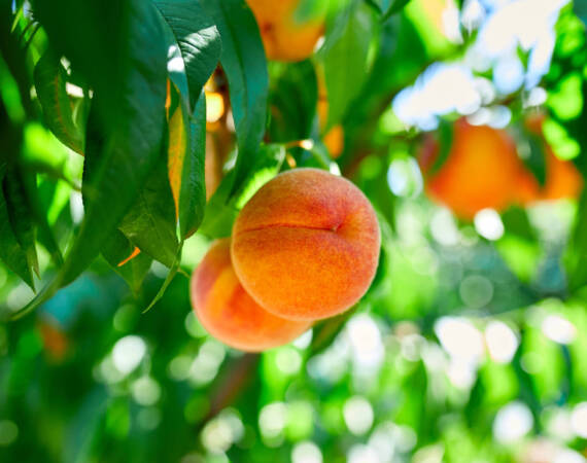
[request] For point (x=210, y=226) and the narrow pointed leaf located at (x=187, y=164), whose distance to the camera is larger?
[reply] Point (x=210, y=226)
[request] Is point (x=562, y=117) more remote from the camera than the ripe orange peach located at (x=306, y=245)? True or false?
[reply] True
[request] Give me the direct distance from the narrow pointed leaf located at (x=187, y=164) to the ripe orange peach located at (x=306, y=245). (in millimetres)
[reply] ~113 mm
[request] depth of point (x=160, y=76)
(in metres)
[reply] ~0.371 m
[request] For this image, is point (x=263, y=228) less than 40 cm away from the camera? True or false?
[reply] False
